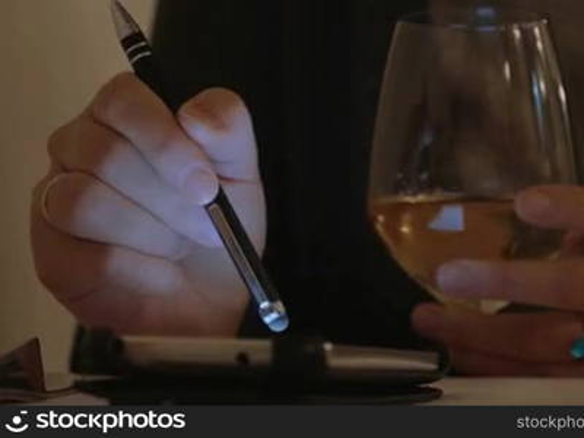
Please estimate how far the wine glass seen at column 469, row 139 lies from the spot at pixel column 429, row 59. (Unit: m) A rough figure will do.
approx. 0.04 m
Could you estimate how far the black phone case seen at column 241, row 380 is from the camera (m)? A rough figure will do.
approx. 0.65 m
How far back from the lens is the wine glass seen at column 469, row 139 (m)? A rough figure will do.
approx. 0.75 m
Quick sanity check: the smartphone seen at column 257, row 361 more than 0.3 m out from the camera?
yes
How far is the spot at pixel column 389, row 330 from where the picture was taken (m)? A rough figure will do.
approx. 0.97 m
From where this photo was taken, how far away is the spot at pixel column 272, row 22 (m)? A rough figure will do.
approx. 1.02 m
